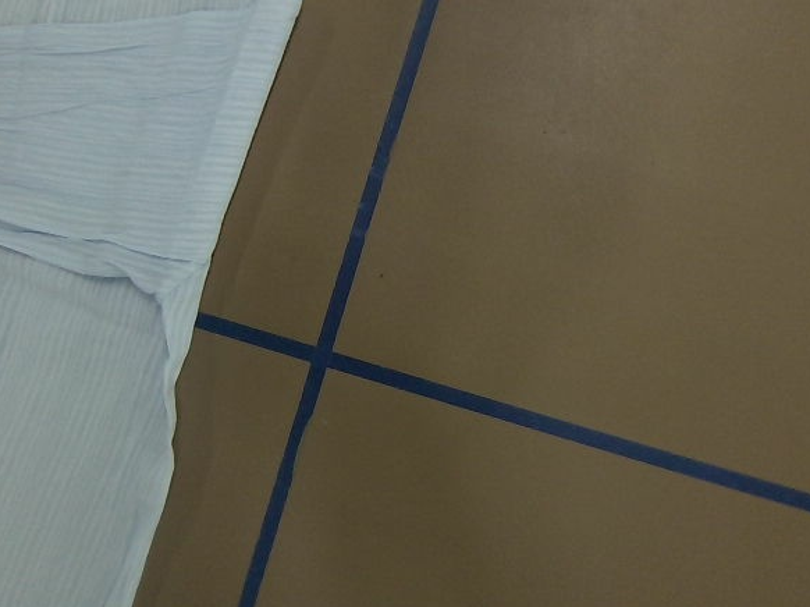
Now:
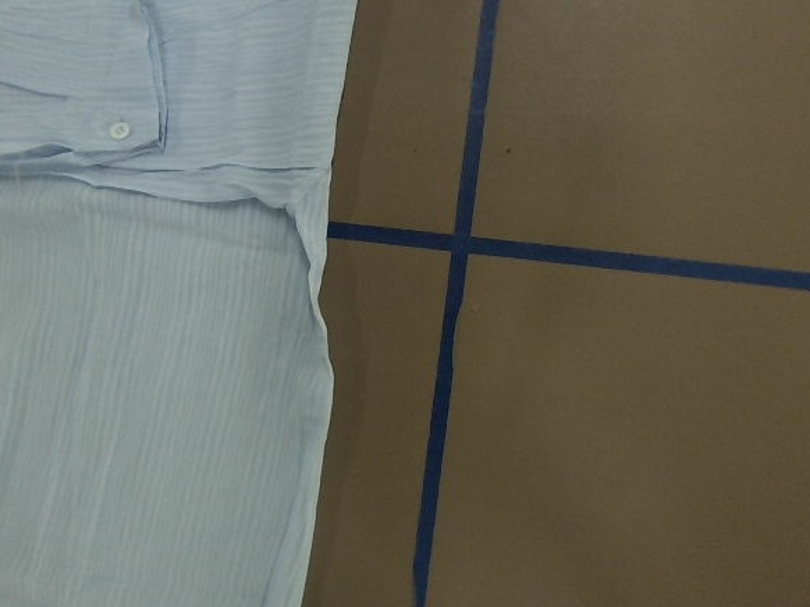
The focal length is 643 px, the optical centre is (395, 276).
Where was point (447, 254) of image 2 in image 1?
[306, 364]
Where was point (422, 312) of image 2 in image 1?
[273, 417]
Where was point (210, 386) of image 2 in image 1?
[54, 454]
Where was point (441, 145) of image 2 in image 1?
[320, 258]
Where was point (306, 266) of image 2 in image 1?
[166, 355]
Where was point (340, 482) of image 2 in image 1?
[164, 571]
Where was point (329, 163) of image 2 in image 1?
[207, 258]
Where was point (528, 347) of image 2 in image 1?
[367, 469]
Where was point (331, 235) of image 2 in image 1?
[199, 327]
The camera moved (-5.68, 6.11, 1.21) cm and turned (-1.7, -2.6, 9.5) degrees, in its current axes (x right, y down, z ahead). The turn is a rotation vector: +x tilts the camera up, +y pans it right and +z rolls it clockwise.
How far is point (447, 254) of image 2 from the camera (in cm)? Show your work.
Same point in image 1: (306, 364)
Lens distortion: small
Without the rotation = (306, 364) rotated by (1.7, 2.6, -9.5) degrees = (350, 355)
Shift in y = 355 - 254 = 101 px
Pixels from centre = 355 - 276 = 79 px
Depth = (focal length · move down - pixels from centre · move ahead) / shift = (643 · 6.11 - 79 · 1.21) / 101 = (3928.73 - 95.59) / 101 = 3833.14 / 101 = 38.0 cm
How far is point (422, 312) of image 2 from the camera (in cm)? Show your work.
Same point in image 1: (273, 417)
Lens distortion: small
Without the rotation = (273, 417) rotated by (1.7, 2.6, -9.5) degrees = (327, 412)
Shift in y = 412 - 312 = 100 px
Pixels from centre = 412 - 276 = 136 px
Depth = (focal length · move down - pixels from centre · move ahead) / shift = (643 · 6.11 - 136 · 1.21) / 100 = (3928.73 - 164.56) / 100 = 3764.17 / 100 = 37.6 cm
